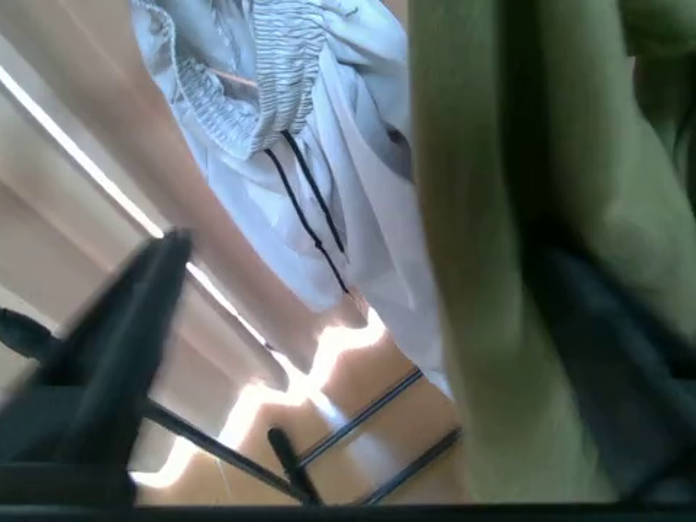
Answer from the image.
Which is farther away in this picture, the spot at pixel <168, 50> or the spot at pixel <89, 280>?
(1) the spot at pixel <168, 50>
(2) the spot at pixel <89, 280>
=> 2
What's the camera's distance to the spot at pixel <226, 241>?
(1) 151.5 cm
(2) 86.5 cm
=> 2
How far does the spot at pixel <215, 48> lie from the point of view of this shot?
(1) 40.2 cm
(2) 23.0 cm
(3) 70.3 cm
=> 1
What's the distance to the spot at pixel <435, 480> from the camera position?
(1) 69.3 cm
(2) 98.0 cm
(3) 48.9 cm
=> 2
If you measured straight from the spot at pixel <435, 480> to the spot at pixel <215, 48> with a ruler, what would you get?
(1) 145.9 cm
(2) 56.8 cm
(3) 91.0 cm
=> 3
